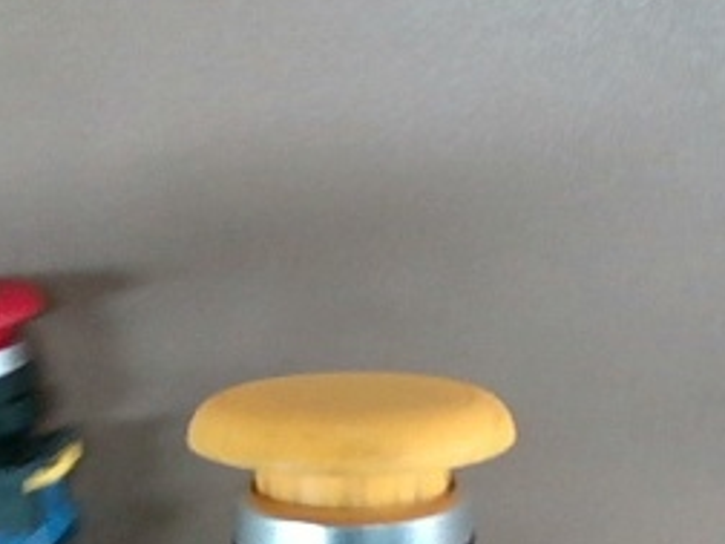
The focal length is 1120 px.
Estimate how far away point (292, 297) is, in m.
0.264
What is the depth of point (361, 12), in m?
0.251
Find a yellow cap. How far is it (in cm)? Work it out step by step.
Position in the image: (372, 444)
Endpoints: (191, 444), (510, 444)
Size in the image = 510 - 191 = 319 px
Physical size ~ 3.9 cm
Distance from the camera = focal length * physical size / size in the image = 1120 * 3.9 / 319 = 13.7 cm
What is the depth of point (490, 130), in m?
0.256
